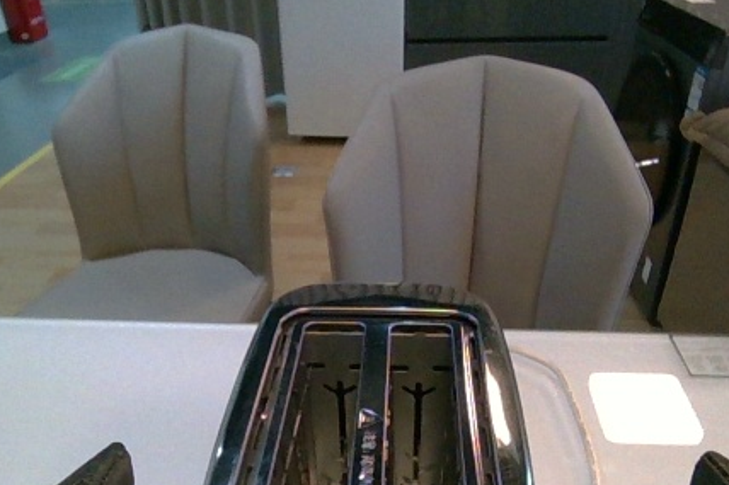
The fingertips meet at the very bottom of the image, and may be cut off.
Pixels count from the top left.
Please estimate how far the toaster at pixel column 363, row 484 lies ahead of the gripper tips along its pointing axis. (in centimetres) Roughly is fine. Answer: 16cm in the pointing direction.
